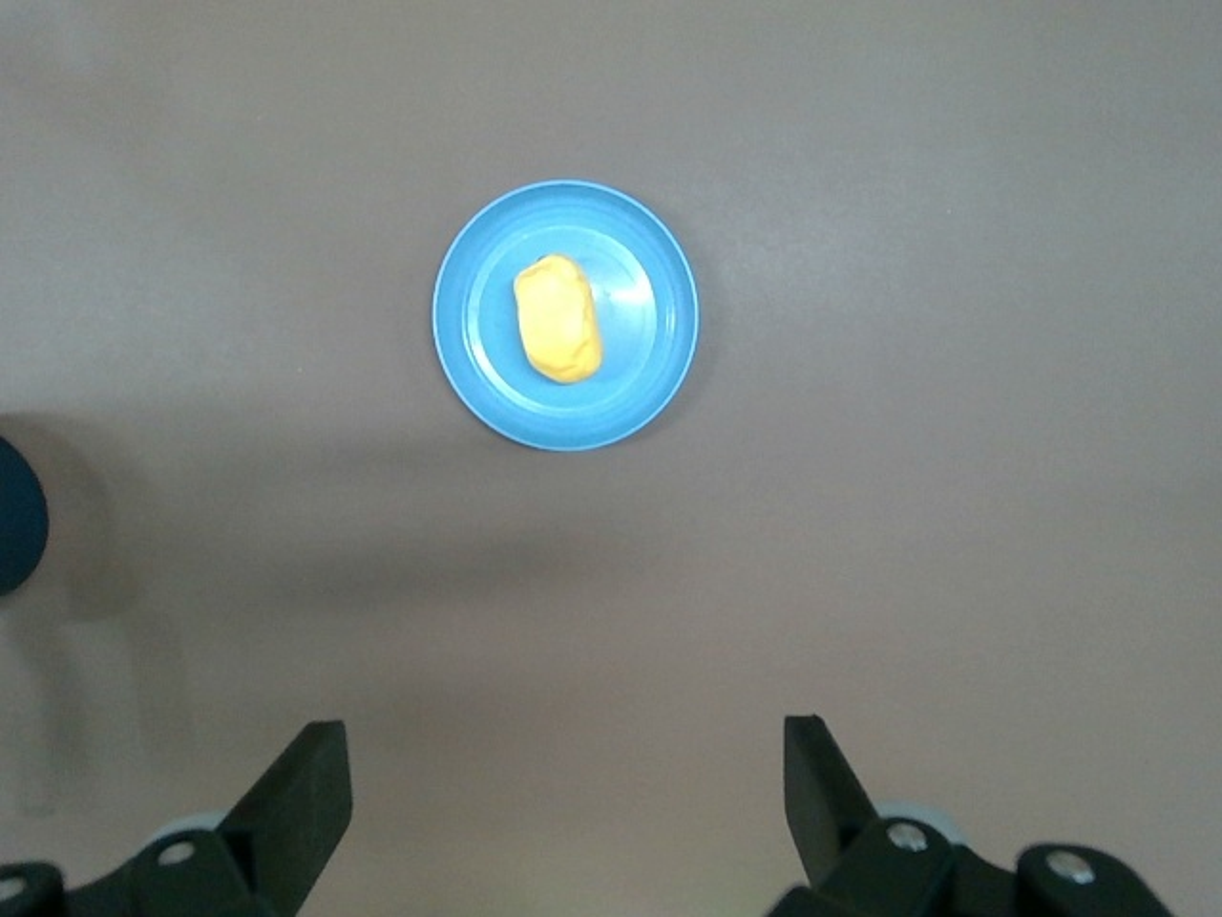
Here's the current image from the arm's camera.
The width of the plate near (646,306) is 198 mm.
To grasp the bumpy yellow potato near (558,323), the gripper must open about 53 mm.
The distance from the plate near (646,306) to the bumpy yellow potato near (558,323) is 79 mm.
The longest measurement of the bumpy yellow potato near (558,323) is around 90 mm.
